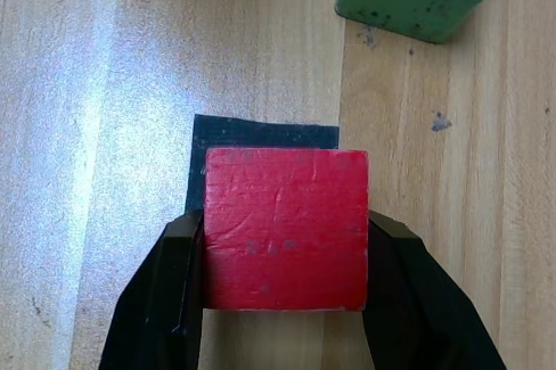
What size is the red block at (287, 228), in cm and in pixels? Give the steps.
Actual size ≈ 4.1 cm
Edge pixels: (204, 228), (367, 229)
Apparent size = √((367 - 204)² + (229 - 228)²) = 163 px
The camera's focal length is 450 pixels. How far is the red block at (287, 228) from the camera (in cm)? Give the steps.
Depth = focal length · actual size / apparent size = 450 · 4.1 / 163 = 11.3 cm
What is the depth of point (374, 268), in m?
0.116
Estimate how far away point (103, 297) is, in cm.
14.9
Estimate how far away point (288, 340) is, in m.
0.149
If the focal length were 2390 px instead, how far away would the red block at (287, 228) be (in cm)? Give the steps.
Depth = focal length · actual size / apparent size = 2390 · 4.1 / 163 = 60.1 cm
